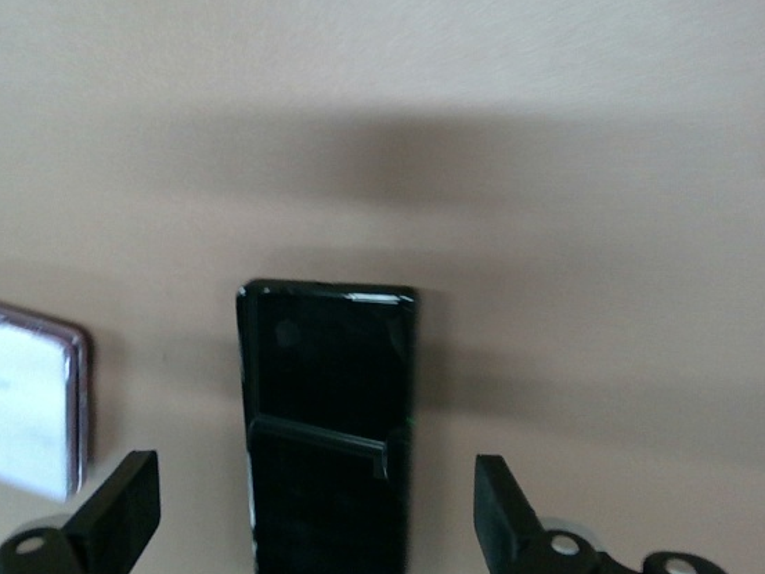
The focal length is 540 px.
Tell me whether the lilac-white phone at (2,411) is left or right of the end effector.

Compared with the jaws, the lilac-white phone at (2,411) is off to the left.

camera to the lilac-white phone at (2,411) distance pls

The lilac-white phone at (2,411) is at a depth of 240 mm.

depth of the slab at (327,411)

The image puts the slab at (327,411) at a depth of 214 mm.

